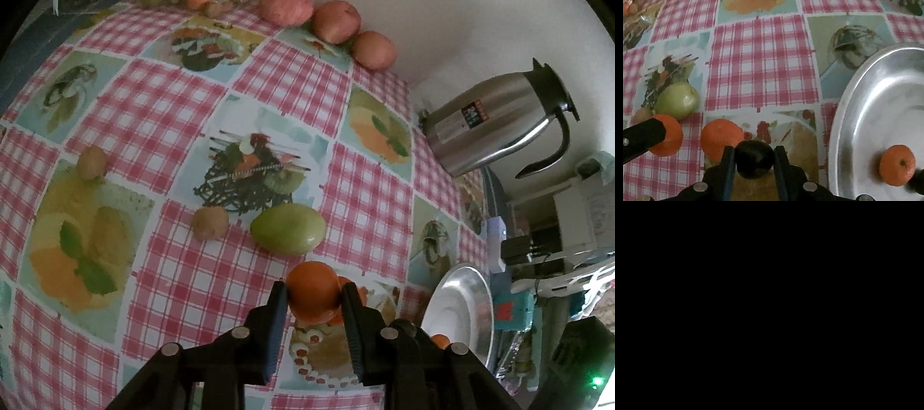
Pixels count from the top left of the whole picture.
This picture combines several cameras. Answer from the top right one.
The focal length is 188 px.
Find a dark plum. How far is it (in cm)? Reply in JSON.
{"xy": [754, 158], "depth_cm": 10.9}
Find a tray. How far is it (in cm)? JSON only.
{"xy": [854, 89], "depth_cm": 13.9}
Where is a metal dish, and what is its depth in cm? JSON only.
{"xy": [869, 76], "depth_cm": 14.5}
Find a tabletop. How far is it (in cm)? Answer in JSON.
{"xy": [761, 52], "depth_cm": 20.7}
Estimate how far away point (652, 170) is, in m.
0.187
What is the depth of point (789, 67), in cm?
19.4
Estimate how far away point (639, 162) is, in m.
0.195
